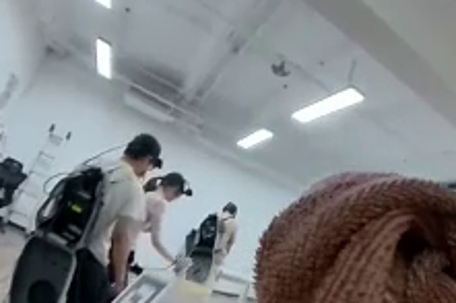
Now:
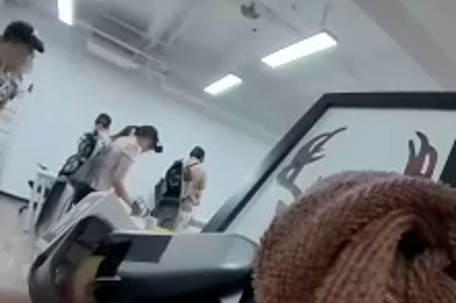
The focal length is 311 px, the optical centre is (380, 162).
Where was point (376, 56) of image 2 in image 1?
[402, 110]
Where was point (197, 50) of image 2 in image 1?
[229, 105]
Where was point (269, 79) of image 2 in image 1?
[300, 134]
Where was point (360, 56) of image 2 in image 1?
[387, 110]
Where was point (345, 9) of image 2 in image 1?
[368, 65]
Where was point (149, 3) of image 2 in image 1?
[184, 59]
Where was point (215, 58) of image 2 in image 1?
[247, 113]
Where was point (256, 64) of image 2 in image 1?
[287, 120]
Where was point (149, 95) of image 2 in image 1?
[184, 148]
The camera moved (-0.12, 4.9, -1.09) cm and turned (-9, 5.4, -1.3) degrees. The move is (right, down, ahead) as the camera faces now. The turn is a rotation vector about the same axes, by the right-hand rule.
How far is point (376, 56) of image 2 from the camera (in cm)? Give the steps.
In image 1: (402, 110)
Lens distortion: small
With the camera's turn undone = (402, 110) rotated by (9, -5.4, 1.3) degrees = (375, 58)
Parallax in y = 58 - 56 = 2 px, too small to triangulate
Estimated depth: about 471.8 cm
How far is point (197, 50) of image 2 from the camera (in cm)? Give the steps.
In image 1: (229, 105)
Lens distortion: too large to triangulate
Estimated depth: about 546.3 cm
